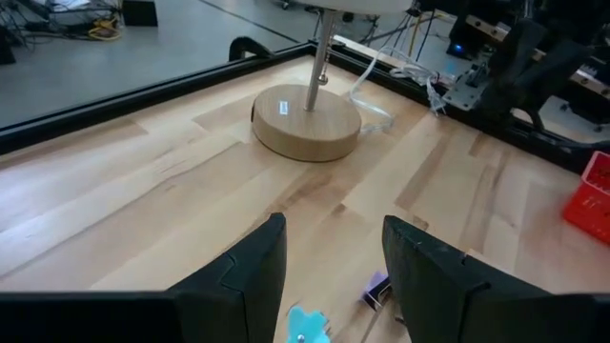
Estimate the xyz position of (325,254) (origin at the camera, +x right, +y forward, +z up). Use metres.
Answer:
(0.016, 0.281, -0.074)

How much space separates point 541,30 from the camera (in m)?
0.37

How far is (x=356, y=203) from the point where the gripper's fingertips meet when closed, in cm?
23.2

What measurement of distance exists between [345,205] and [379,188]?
2.26 inches

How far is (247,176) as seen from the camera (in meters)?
0.34

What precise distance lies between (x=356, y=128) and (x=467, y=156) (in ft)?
0.61

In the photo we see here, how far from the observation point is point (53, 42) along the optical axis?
218.1 cm

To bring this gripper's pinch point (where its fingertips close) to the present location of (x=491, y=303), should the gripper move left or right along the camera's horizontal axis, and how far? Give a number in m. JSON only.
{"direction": "right", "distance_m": 0.022}

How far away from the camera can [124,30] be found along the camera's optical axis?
258.0 centimetres

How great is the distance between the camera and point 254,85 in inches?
20.04

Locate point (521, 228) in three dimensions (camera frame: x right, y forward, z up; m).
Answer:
(0.249, 0.355, -0.063)

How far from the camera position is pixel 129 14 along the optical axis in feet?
8.79

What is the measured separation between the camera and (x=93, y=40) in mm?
2344

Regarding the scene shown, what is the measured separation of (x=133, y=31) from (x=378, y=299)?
121.04 inches

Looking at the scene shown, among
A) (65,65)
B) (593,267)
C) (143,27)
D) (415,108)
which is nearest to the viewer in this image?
(593,267)

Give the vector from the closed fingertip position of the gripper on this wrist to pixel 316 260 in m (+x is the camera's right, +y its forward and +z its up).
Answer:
(-0.002, 0.165, -0.058)

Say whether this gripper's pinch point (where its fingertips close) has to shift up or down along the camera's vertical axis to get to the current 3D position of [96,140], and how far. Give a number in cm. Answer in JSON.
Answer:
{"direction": "up", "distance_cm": 5.6}

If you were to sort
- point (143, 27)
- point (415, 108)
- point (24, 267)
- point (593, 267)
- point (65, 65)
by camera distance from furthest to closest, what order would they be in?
point (143, 27) > point (65, 65) > point (415, 108) > point (593, 267) > point (24, 267)

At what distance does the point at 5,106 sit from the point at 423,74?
6.492ft

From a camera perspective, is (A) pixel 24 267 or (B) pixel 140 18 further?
(B) pixel 140 18

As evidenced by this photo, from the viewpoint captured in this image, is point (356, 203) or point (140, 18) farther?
point (140, 18)

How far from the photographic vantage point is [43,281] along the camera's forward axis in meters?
0.22

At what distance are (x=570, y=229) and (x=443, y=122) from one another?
0.775ft

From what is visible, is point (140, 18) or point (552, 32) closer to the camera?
point (552, 32)

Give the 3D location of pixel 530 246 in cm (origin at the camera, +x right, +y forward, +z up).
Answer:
(24.5, 33.6, -7.9)

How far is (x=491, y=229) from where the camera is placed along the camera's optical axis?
0.34m
